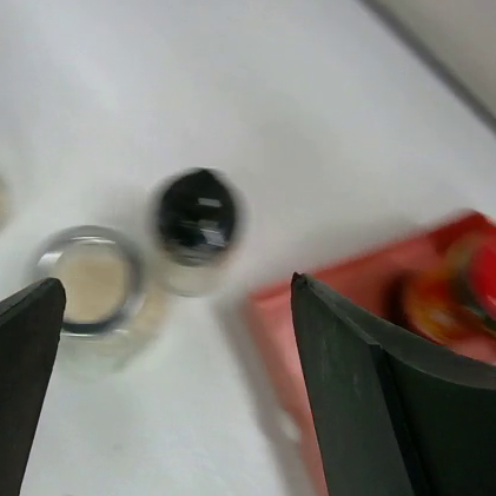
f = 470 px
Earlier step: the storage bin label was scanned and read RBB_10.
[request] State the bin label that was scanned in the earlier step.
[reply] RBB_10
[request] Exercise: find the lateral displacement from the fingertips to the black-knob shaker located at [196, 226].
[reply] 7 millimeters right
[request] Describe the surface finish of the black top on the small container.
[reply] Smooth and glossy, with bright reflections
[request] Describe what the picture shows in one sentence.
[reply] A blurry view between two dark gripper fingers shows a black-topped container and a clear jar with a metallic rim on a white surface, next to a red tray holding a red-topped item.
